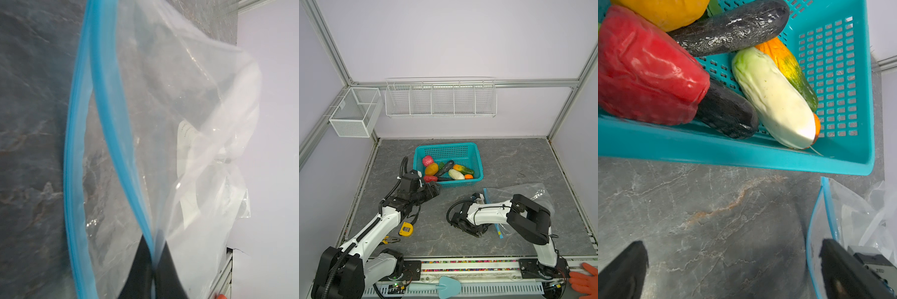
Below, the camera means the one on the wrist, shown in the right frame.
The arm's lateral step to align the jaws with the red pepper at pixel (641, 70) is 1.9 inches left.
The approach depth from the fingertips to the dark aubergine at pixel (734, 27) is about 6.5 inches.
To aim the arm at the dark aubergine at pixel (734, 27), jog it 0.3 inches right and 3.6 inches up.
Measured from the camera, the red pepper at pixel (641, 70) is 4.4 inches away.
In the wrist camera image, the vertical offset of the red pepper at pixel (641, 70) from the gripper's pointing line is 2.7 inches up.
